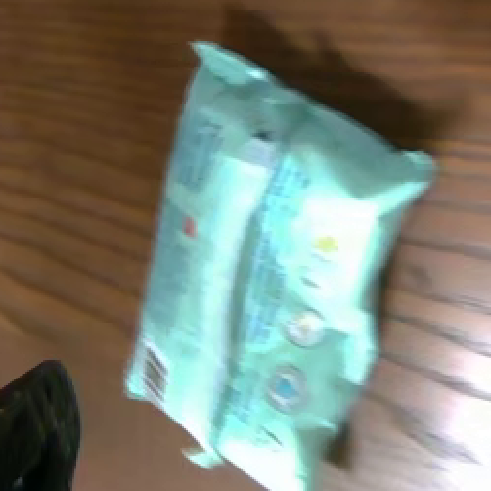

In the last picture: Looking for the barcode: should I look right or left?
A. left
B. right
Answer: A. left
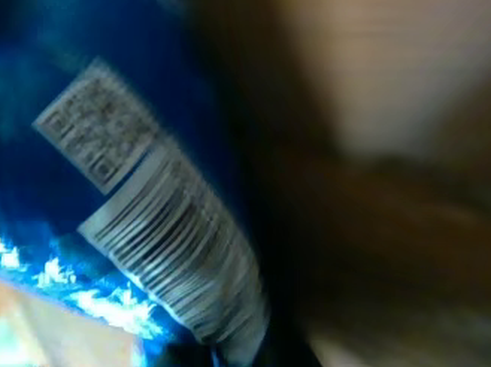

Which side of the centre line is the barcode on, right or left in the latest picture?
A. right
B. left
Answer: B. left
